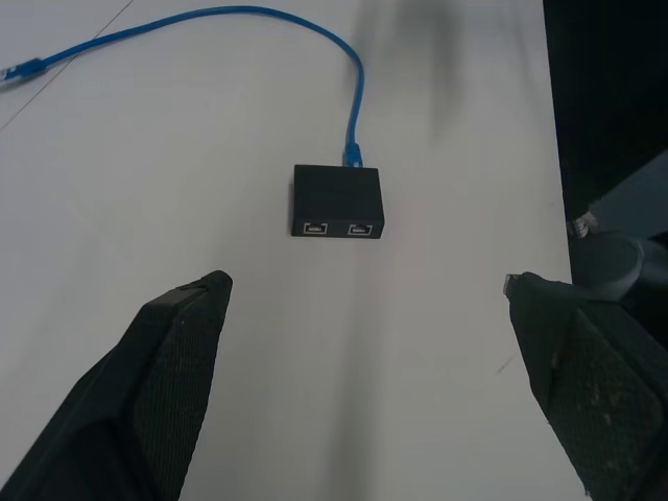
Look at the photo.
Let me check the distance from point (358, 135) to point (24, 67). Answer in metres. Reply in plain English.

Best guess: 0.238 m.

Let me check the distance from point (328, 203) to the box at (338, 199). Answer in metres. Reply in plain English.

Best guess: 0.007 m.

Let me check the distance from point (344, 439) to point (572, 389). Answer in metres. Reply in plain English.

Best guess: 0.137 m.

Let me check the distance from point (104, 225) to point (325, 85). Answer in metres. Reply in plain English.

Best guess: 0.189 m.

